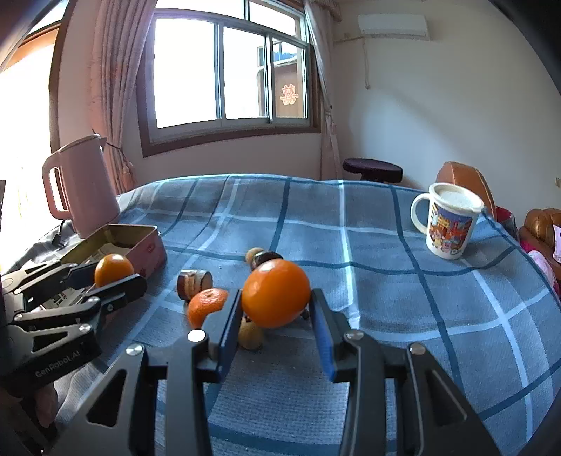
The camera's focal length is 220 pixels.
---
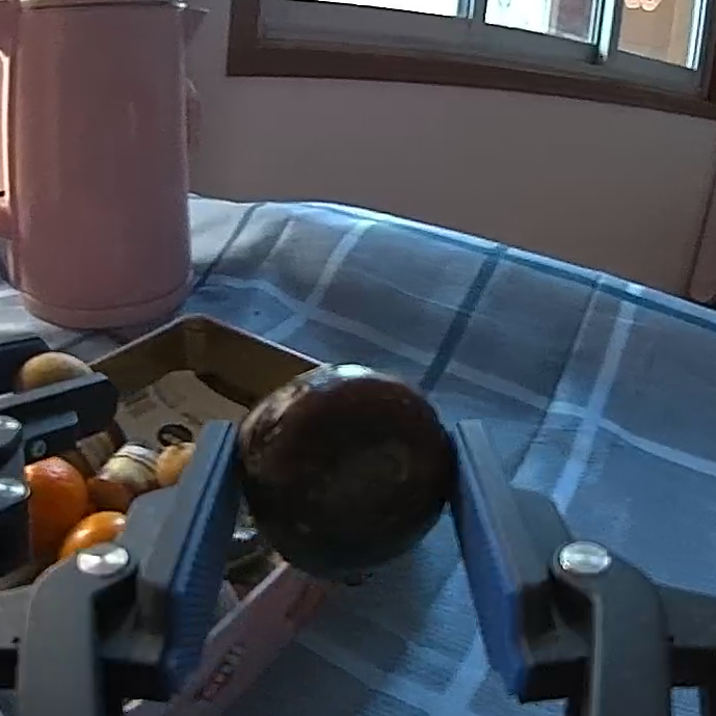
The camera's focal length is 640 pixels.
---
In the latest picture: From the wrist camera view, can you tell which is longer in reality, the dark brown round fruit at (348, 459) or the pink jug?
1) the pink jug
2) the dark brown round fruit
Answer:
1
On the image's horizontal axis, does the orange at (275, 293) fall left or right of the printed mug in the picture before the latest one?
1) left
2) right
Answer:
1
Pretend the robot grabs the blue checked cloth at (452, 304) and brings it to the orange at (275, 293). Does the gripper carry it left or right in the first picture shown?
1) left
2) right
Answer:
1
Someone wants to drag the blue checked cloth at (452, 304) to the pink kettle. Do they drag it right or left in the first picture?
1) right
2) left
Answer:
2
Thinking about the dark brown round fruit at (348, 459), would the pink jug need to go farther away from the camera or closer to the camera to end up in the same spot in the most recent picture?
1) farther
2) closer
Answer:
2
